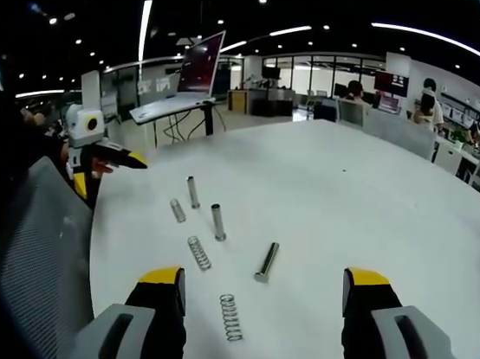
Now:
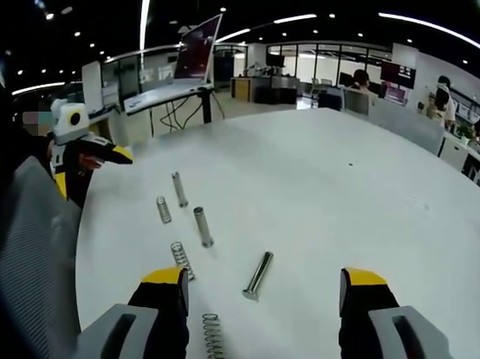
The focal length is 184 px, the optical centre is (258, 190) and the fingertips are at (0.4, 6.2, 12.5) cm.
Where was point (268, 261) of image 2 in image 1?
[275, 250]
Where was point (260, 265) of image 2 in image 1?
[267, 253]
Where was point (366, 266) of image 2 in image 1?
[367, 264]
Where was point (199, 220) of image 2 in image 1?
[216, 215]
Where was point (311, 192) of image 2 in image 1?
[310, 195]
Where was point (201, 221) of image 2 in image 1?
[217, 217]
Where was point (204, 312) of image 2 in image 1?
[221, 293]
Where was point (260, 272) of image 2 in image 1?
[268, 259]
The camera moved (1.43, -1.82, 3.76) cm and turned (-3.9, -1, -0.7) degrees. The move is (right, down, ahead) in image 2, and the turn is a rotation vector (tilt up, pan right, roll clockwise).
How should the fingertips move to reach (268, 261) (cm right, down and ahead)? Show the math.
Match in image 1: (275, 250)
Lens distortion: too large to triangulate
Estimated depth ≈ 19.7 cm
Right of the camera ≈ 1.2 cm
Down from the camera ≈ 8.0 cm
From the fingertips = (right, down, depth) - fingertips = (1.2, 8.0, 19.7) - (0.4, 6.2, 12.5) = (0.8, 1.8, 7.2) cm
Between the fingers? no
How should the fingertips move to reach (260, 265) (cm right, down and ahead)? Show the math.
Match in image 1: (267, 253)
Lens distortion: small
With the camera's turn undone = (267, 253) rotated by (3.9, 1, 0.7) degrees = (269, 239)
Disparity in y = 239 - 265 = -26 px
Pixels from centre = 239 - 190 = 49 px
Depth = (focal length · move down - pixels from centre · move ahead) / disparity = (184 · (-1.82) - 49 · 3.76) / (-26) = (-334.88 - 184.24) / (-26) = -519.12 / (-26) = 20.0 cm
Right of the camera ≈ 0.3 cm
Down from the camera ≈ 8.6 cm
From the fingertips = (right, down, depth) - fingertips = (0.3, 8.6, 20.0) - (0.4, 6.2, 12.5) = (-0.1, 2.4, 7.5) cm
Between the fingers? no
